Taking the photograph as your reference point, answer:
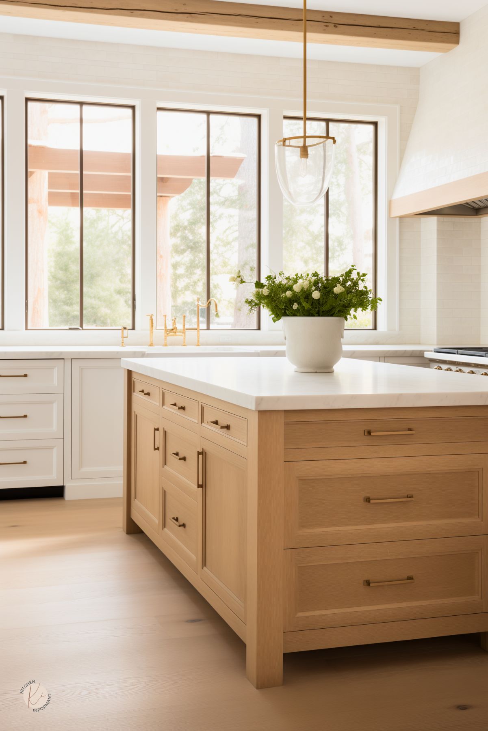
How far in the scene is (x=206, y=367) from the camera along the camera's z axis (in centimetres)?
327

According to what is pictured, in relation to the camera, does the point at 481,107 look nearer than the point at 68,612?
No

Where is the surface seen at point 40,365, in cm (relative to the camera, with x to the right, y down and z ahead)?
(-128, 0, 470)

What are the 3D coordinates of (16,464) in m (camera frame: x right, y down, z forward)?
(-1.43, 0.62, 4.72)

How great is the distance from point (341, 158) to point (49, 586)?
551 centimetres

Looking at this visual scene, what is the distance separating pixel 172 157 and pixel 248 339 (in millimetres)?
2333

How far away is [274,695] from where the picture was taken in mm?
2184

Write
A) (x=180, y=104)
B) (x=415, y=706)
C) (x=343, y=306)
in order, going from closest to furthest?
(x=415, y=706), (x=343, y=306), (x=180, y=104)

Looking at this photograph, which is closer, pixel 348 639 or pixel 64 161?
pixel 348 639

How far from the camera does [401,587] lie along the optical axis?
7.63 feet

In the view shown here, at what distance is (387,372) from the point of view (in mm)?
3064

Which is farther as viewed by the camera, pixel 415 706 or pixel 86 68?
pixel 86 68

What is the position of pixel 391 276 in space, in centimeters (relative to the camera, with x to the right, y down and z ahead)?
(123, -75, 628)

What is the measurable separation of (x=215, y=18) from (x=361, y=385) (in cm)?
360

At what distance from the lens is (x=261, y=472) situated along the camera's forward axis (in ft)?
7.06

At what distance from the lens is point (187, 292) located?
8.56 m

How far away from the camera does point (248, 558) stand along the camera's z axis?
2209mm

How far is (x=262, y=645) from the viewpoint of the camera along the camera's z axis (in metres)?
2.17

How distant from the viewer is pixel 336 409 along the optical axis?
225 cm

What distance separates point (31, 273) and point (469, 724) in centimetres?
706

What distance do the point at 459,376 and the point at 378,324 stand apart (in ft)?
11.5

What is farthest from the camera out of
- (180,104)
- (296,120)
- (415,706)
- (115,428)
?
(296,120)

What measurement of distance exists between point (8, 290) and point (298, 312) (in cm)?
310
